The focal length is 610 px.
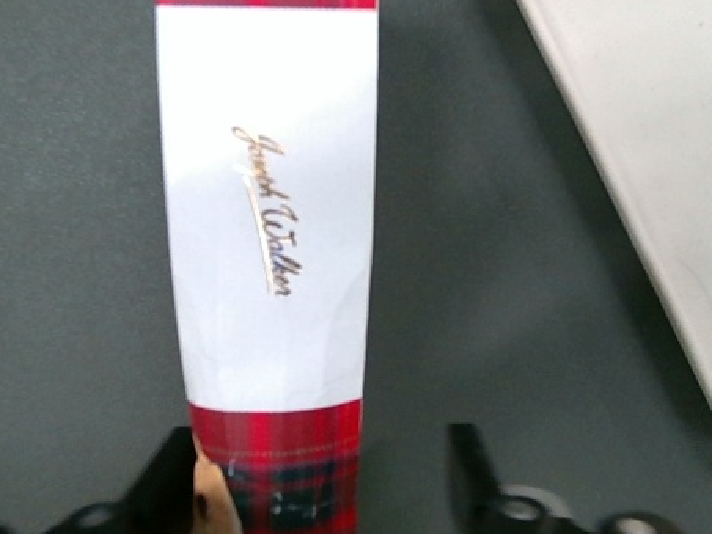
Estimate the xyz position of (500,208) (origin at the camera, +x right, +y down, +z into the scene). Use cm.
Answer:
(4.5, -1.8, 18.8)

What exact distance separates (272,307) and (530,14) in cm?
11.7

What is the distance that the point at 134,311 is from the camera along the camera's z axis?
186 millimetres

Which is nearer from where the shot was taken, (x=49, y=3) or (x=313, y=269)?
(x=313, y=269)

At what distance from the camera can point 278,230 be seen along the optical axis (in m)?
0.115

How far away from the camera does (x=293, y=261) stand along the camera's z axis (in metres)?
0.116

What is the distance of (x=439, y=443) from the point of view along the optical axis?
0.666 ft

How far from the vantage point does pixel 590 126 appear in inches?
6.99

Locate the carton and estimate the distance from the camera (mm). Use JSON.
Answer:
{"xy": [272, 252], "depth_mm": 115}

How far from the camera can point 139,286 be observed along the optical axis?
185 mm

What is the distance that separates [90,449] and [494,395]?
0.129 metres

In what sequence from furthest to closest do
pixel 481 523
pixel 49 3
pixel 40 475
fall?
pixel 40 475, pixel 49 3, pixel 481 523

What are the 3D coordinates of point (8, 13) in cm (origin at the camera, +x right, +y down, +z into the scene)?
(-9.8, -7.2, 17.1)

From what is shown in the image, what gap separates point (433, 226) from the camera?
0.620 feet

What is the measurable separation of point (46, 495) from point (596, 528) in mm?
181

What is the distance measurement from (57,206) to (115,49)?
0.160 feet

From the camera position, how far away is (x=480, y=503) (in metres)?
0.117

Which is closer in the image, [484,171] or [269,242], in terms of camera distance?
[269,242]
